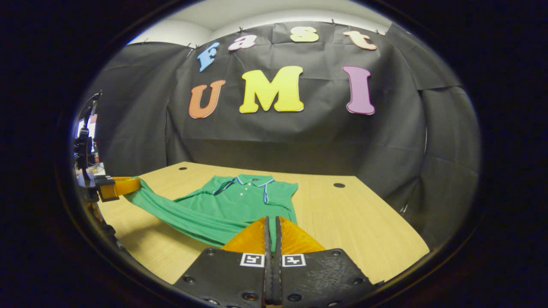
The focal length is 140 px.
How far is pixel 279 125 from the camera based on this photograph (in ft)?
2.103

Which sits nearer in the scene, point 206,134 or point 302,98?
point 302,98

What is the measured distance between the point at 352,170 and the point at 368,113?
0.348m

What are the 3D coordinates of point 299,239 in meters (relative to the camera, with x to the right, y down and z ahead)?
(0.018, 0.067, 0.081)

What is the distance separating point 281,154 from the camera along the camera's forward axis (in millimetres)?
667

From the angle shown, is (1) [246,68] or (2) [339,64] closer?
(2) [339,64]

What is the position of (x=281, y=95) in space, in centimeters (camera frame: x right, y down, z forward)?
(3.6, -35.2, 61.6)

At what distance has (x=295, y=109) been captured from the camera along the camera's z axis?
0.613 m

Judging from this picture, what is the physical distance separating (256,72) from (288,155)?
0.551 meters

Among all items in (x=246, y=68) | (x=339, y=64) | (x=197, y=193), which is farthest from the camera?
(x=246, y=68)

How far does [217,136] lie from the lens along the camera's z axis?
2.384ft

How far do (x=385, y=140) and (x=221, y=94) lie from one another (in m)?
0.975

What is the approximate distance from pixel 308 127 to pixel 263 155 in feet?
0.895

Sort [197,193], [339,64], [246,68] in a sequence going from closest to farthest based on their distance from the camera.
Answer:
[197,193]
[339,64]
[246,68]

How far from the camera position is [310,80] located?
56.9 centimetres

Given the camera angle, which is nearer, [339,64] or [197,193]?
[197,193]

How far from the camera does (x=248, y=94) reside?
0.649 m

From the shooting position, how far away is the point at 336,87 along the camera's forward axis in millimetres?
544

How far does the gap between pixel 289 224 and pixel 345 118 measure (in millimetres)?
637

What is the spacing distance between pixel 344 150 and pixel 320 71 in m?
0.477

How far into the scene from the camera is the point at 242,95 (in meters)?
0.660

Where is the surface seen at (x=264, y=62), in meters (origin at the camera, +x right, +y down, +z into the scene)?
(-0.056, -0.617, 0.598)

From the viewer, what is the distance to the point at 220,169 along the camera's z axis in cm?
62.2
